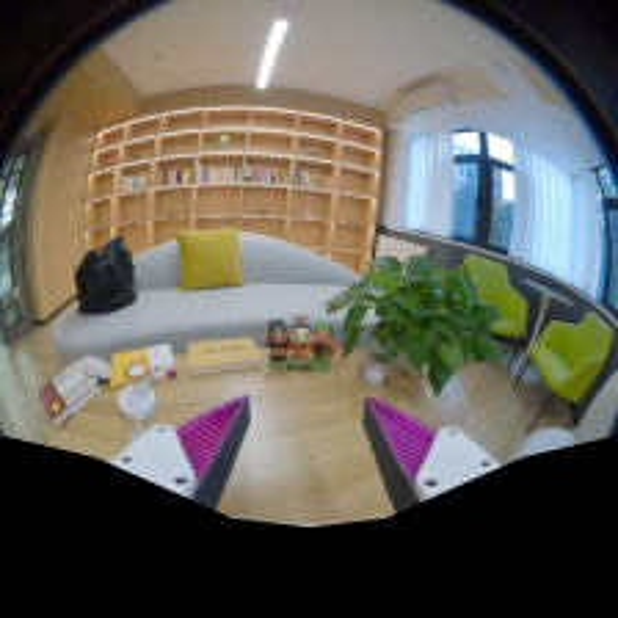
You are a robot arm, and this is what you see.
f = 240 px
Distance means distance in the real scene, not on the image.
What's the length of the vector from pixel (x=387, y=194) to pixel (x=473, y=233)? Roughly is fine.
123 cm.

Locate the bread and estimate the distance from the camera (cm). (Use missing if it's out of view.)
missing

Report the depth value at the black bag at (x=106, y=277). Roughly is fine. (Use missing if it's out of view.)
82 cm.

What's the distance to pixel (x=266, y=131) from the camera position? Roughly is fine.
212 cm.

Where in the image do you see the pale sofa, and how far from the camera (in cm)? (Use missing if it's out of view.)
(x=194, y=304), 110 cm

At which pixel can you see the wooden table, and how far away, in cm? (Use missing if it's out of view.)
(x=304, y=464), 36 cm

